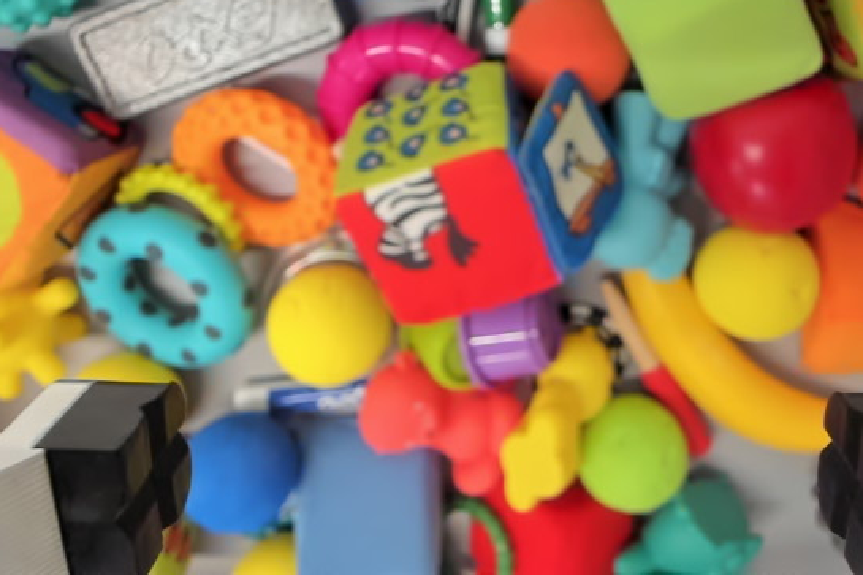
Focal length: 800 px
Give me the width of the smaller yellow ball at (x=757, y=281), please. 6 centimetres
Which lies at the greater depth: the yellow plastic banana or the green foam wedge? The yellow plastic banana
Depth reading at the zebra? 31 centimetres
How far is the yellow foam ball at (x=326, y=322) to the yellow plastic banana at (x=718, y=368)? 21 centimetres
